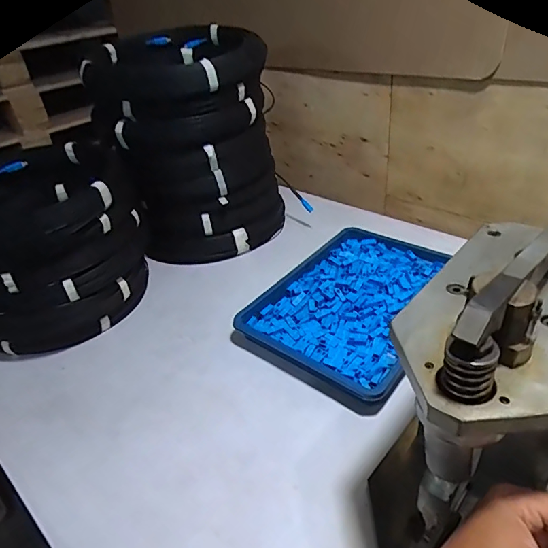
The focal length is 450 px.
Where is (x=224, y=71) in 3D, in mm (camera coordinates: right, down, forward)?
(-73, -300, 664)

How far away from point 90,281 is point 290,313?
28.8 cm

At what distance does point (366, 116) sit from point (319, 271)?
1.395 feet

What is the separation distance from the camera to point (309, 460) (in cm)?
49.5

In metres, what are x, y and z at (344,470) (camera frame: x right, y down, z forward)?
(0.075, 0.210, 0.480)

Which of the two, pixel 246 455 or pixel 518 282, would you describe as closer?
pixel 518 282

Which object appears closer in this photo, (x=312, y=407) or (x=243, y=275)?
(x=312, y=407)

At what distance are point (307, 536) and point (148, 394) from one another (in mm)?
258

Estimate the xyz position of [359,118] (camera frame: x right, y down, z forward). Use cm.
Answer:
(18.7, -34.0, 97.9)

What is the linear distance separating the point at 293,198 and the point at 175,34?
14.98 inches

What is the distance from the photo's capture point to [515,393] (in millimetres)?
274

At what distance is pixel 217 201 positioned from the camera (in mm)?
764

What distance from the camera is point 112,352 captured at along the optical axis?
647 millimetres

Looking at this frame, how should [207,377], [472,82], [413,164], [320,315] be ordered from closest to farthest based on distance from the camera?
1. [207,377]
2. [320,315]
3. [472,82]
4. [413,164]

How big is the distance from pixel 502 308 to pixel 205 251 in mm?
600

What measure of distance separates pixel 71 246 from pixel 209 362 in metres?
0.24

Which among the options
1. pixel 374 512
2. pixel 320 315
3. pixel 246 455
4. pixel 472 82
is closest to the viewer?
pixel 374 512

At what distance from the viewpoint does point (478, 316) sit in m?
0.25

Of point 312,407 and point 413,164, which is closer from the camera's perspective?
point 312,407

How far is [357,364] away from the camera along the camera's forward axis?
1.875 feet

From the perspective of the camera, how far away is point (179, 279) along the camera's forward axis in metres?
0.80

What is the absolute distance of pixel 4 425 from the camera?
1.816 feet

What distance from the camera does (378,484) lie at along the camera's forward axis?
451 mm
